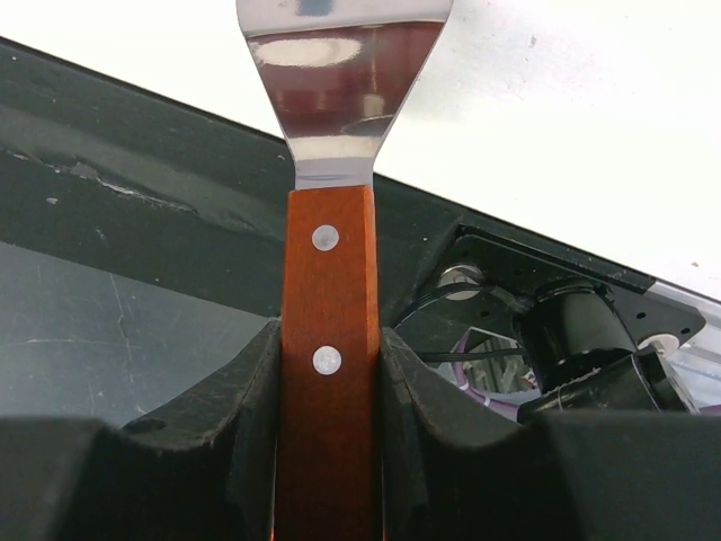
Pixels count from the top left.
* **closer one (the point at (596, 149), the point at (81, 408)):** the point at (596, 149)
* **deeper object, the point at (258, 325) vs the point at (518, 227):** the point at (258, 325)
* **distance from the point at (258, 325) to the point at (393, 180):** 6in
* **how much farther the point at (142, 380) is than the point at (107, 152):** 5in
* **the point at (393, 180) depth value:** 11in
